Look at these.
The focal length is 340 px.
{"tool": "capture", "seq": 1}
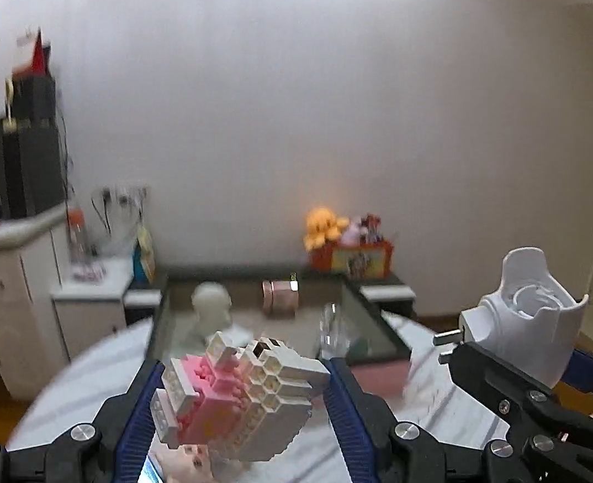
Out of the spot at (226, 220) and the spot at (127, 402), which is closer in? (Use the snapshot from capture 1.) Of the spot at (127, 402) and the spot at (226, 220), the one nearer the lens is the spot at (127, 402).
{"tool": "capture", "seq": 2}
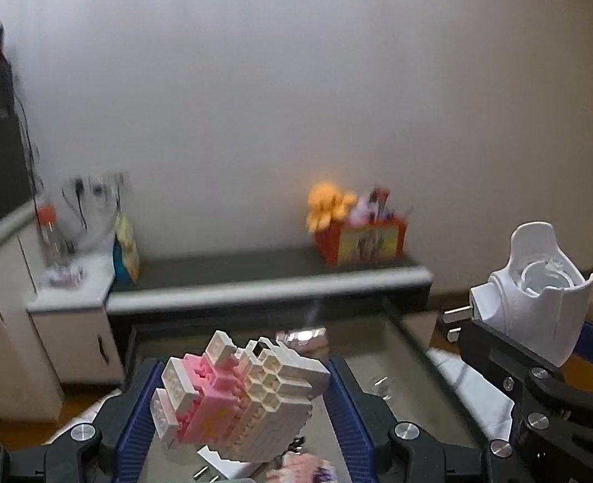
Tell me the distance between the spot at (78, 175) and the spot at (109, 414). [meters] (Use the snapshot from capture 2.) Taking depth into account, the spot at (78, 175) and the spot at (109, 414) are 1.3 meters apart.
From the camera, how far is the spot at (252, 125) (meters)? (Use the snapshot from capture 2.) Measured from the camera, the spot at (252, 125) is 1.2 meters away.
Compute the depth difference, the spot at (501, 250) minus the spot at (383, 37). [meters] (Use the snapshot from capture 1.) The depth of the spot at (501, 250) exceeds that of the spot at (383, 37) by 0.5 meters.
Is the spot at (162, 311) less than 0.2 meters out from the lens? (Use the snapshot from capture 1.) No.
